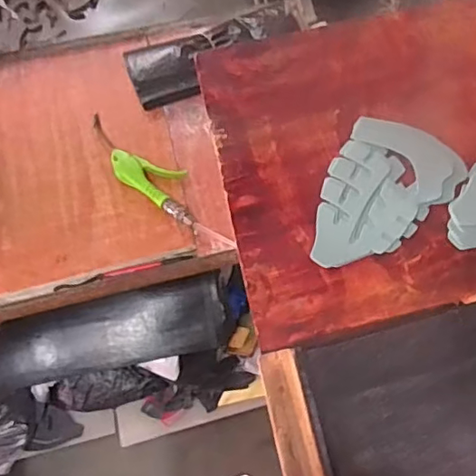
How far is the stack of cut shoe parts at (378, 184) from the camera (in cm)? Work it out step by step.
Edge pixels: (412, 127), (326, 268)
Real size ≈ 18.0 cm
Apparent size = √((412 - 326)² + (268 - 127)²) = 165 px
Focal length ≈ 560 px
Distance = focal length × real size / apparent size = 560 × 18.0 / 165 = 61.1 cm
